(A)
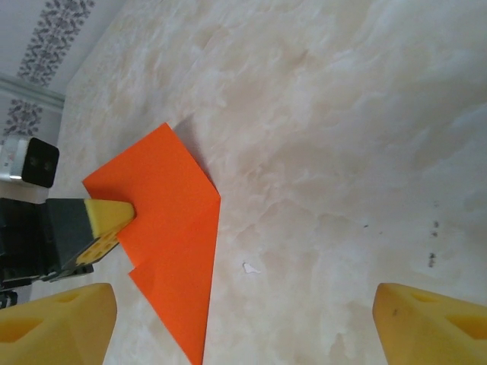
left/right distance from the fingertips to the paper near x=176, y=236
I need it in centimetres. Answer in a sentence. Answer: That's 5.7 cm to the left.
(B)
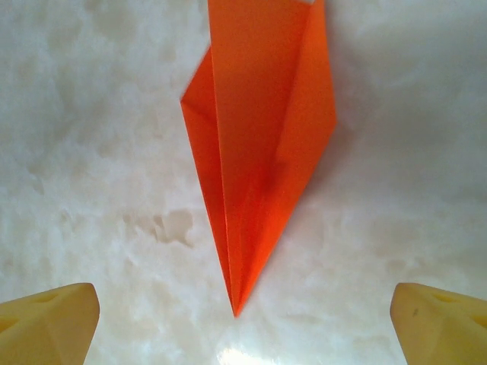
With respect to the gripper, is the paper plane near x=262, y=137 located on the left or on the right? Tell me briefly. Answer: Right, no doubt.
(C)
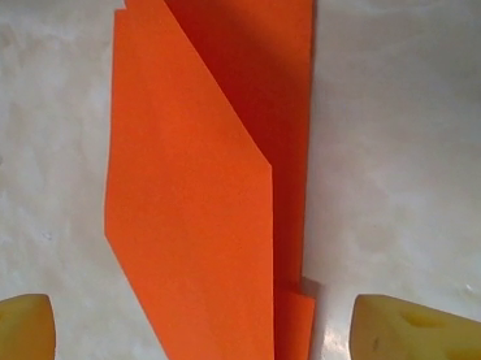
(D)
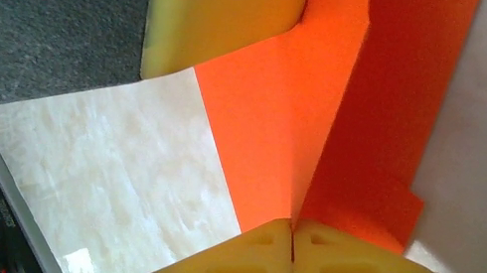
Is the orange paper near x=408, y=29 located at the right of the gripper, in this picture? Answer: yes
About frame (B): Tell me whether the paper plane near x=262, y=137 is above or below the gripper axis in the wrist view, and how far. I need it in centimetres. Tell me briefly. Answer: Just 2.1 cm up.
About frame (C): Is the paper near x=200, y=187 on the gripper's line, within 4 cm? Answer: yes
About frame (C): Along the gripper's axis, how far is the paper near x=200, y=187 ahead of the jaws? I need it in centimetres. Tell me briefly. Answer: Something like 7.9 cm.
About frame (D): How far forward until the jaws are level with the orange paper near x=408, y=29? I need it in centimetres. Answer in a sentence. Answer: That'd be 2.1 cm.
